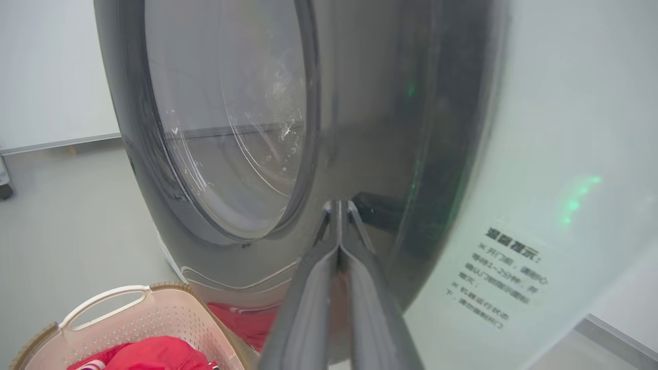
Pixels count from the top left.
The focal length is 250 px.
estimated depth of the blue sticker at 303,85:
Not in frame.
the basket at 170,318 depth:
15.6 inches.
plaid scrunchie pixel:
No plaid scrunchie in this image.
